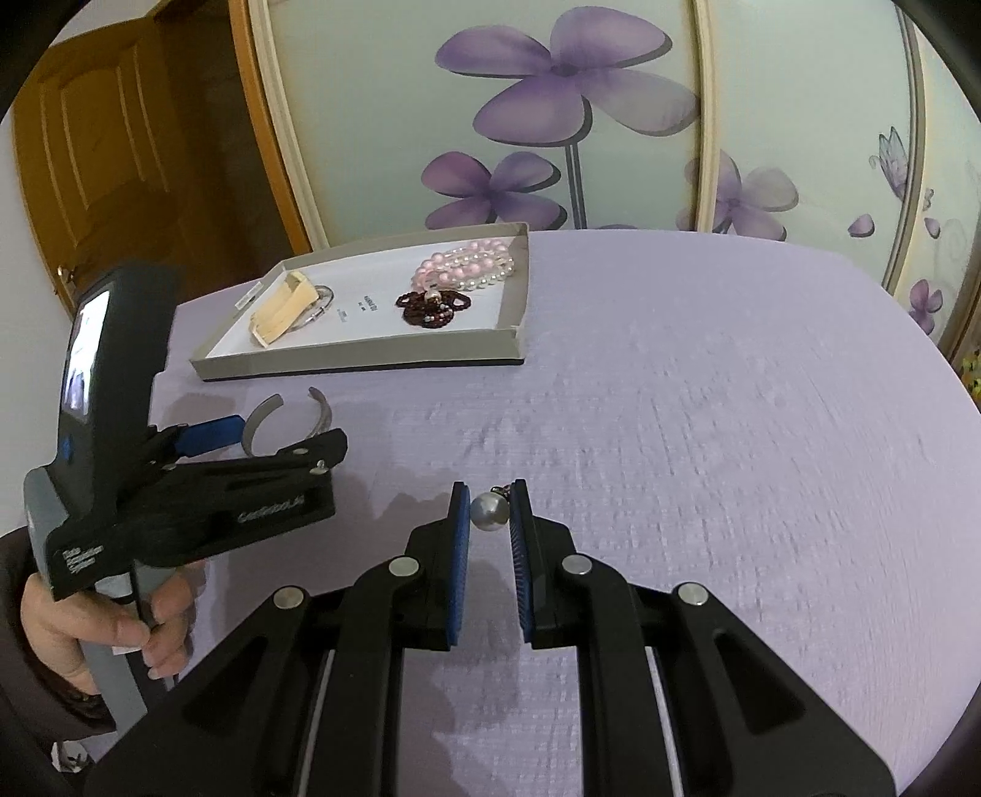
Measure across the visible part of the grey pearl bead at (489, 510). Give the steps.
Physical size ≈ 1.3 cm
Opposite edges: (489, 491), (489, 530)
Apparent size = 530 - 491 = 39 px
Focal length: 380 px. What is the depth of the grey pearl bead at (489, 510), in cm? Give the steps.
Depth = focal length · physical size / apparent size = 380 · 1.3 / 39 = 12.7 cm
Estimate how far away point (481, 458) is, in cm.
18.5
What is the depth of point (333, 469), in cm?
19.0
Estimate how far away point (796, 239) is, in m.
0.639
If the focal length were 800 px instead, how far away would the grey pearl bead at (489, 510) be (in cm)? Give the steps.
Depth = focal length · physical size / apparent size = 800 · 1.3 / 39 = 26.7 cm
